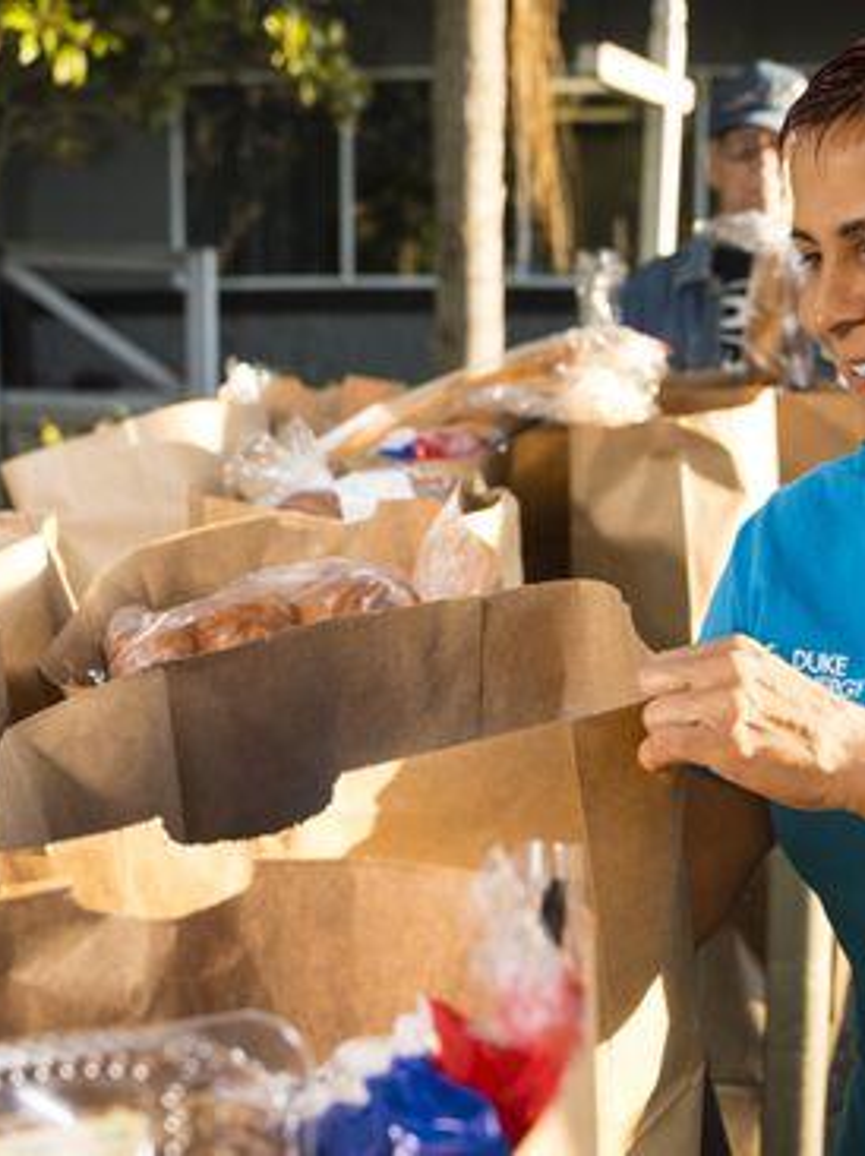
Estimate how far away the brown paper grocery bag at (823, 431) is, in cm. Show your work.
Edges: (786, 390), (786, 483)
Actual size ≈ 13.8 cm
Size in the image = 483 - 390 = 93 px
Focal length ≈ 1650 px
Depth = focal length · actual size / size in the image = 1650 · 13.8 / 93 = 244.8 cm
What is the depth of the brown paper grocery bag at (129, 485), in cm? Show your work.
Edges: (36, 523), (227, 406)
Actual size ≈ 29.5 cm
Size in the image = √((227 - 36)² + (523 - 406)²) = 224 px
Depth = focal length · actual size / size in the image = 1650 · 29.5 / 224 = 217.3 cm
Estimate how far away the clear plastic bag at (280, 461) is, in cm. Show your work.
Edges: (224, 472), (333, 472)
Actual size ≈ 14.7 cm
Size in the image = 333 - 224 = 109 px
Depth = focal length · actual size / size in the image = 1650 · 14.7 / 109 = 222.5 cm
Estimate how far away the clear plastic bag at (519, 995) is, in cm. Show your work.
Edges: (575, 846), (477, 1092)
Actual size ≈ 14.1 cm
Size in the image = √((575 - 477)² + (1092 - 846)²) = 265 px
Depth = focal length · actual size / size in the image = 1650 · 14.1 / 265 = 87.8 cm
